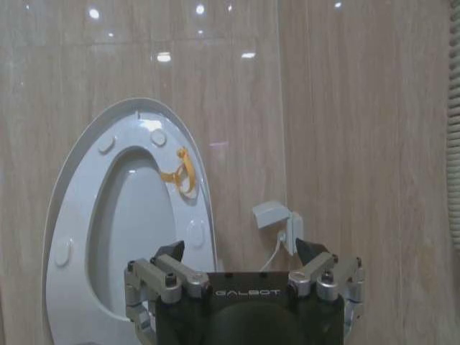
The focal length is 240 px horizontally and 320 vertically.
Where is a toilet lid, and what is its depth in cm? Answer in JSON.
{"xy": [117, 208], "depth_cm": 57.5}
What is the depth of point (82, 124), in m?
0.81
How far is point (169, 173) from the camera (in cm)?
54.6
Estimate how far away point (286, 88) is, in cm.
82.6
